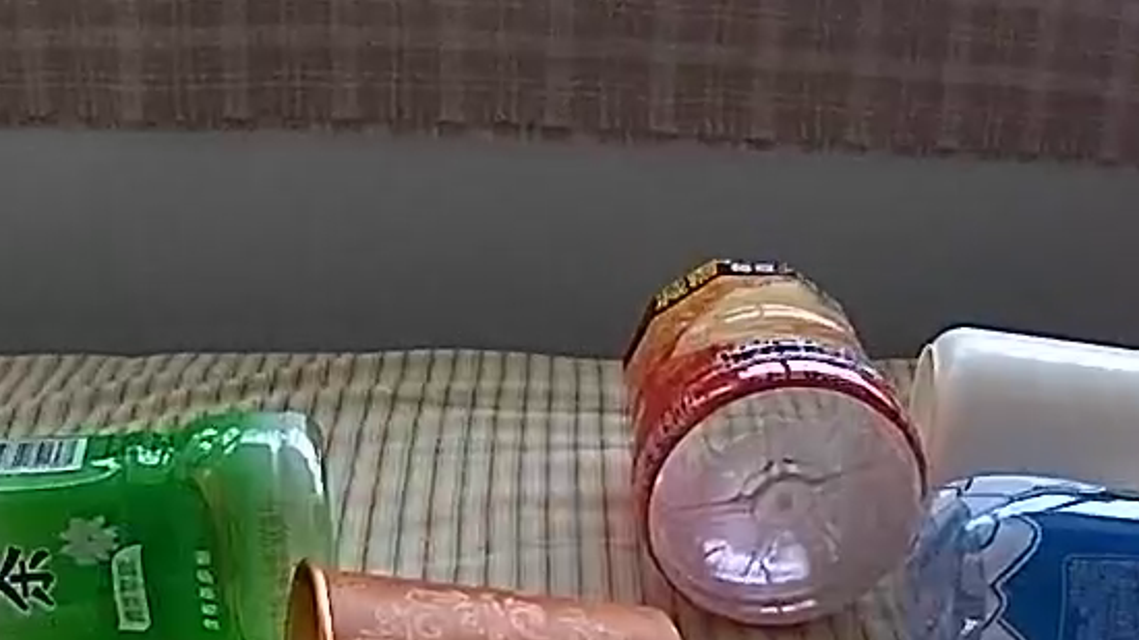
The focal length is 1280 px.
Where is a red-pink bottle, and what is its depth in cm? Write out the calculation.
Position in the image: (771, 456)
Endpoints: (631, 453), (918, 432)
Size in pixels = sqrt((918 - 631)^2 + (453 - 432)^2) = 288 px
Physical size: about 7.9 cm
Distance from the camera = focal length * physical size / size in pixels = 1280 * 7.9 / 288 = 35.1 cm
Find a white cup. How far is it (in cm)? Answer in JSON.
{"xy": [1071, 404], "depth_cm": 36.9}
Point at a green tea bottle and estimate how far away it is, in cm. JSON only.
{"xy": [98, 549], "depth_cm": 30.6}
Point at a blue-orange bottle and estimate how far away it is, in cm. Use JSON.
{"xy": [1133, 591], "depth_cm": 30.1}
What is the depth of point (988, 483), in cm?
32.6
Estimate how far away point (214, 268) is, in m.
0.582
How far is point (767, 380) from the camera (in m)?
0.334
